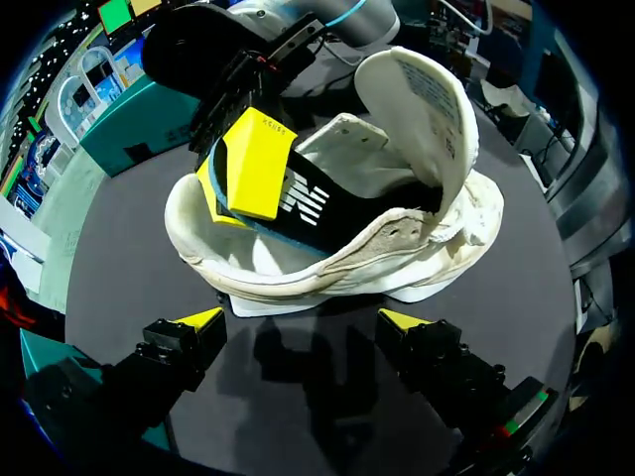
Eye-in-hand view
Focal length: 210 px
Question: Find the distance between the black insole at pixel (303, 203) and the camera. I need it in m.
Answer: Close to 0.099 m.

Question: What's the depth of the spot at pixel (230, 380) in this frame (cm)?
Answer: Roughly 14.8 cm from the viewpoint.

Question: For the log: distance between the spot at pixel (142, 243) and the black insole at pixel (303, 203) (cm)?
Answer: My estimate is 26.1 cm.

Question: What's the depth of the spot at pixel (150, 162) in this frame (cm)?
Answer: The camera is 30.6 cm from the spot at pixel (150, 162).

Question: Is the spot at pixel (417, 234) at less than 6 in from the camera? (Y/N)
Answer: Y.

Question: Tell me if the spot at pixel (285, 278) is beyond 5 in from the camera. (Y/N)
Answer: N.

